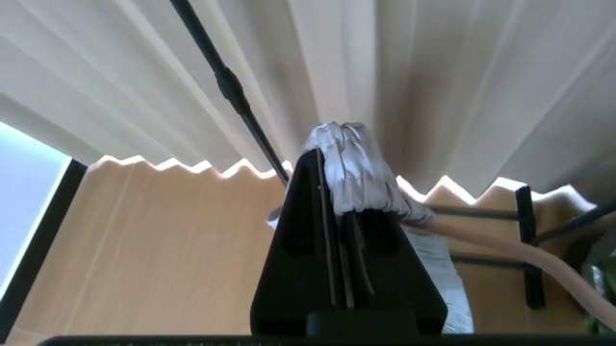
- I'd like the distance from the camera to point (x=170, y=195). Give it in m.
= 1.258
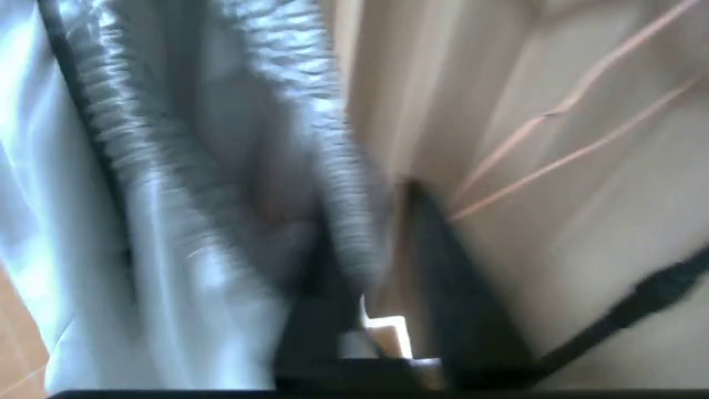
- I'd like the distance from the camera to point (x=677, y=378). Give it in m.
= 0.481
